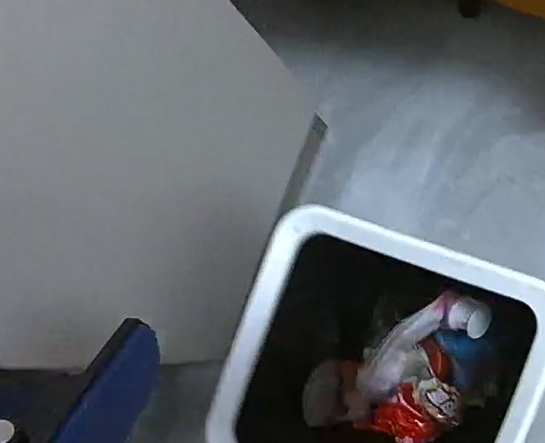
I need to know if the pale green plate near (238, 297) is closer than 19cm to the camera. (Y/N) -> I can't tell, because I don't see any pale green plate.
Give a pixel on the bin, and its distance along the optical axis in cm. -> (265, 302), 35.5cm
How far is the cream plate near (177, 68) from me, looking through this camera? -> I can't answer that: there isn't a cream plate in the photo.
